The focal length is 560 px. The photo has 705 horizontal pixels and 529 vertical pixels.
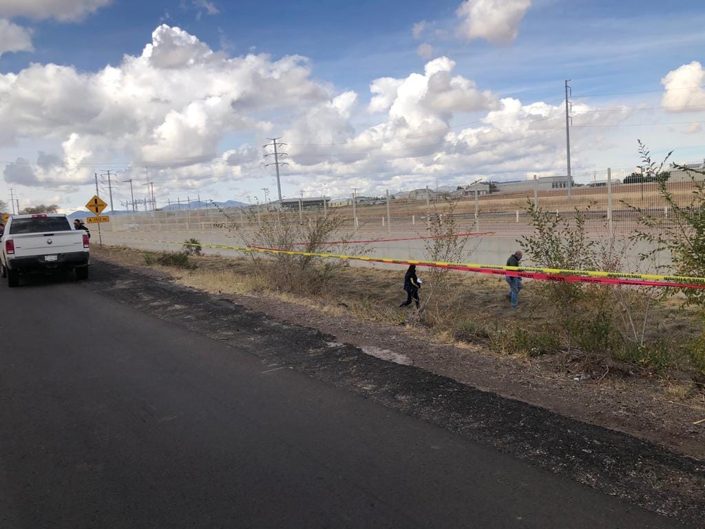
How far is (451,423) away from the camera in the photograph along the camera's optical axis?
4.85m

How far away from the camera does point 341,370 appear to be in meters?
6.48

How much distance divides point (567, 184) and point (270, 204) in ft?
28.4

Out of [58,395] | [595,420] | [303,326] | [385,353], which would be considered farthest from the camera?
[303,326]

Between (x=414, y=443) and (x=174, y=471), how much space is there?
184cm

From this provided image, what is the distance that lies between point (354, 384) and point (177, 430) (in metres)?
1.90

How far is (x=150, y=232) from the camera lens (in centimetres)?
4269

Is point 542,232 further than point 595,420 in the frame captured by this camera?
Yes

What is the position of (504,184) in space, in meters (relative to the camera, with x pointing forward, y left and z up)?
(18.33, -4.99, 2.62)

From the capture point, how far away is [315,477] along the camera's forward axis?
13.0 ft

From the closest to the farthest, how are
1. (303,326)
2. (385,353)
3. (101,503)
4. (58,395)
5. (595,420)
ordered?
(101,503), (595,420), (58,395), (385,353), (303,326)

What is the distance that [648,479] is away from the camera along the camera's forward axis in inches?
150

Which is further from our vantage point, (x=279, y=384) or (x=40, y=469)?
(x=279, y=384)

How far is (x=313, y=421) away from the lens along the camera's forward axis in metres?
5.01

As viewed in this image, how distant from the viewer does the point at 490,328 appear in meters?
8.66

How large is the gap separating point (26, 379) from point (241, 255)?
22.0 meters

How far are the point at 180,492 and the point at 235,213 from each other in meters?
26.9

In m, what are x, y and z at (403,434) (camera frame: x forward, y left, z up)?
(4.66, -0.43, -1.41)

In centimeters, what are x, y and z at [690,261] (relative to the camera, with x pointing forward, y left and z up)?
(595, -358, 3)

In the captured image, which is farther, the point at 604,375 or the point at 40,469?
the point at 604,375

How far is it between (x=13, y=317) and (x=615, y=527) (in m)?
11.1

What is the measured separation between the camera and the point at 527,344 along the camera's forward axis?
7.04 meters

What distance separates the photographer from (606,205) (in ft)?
49.4
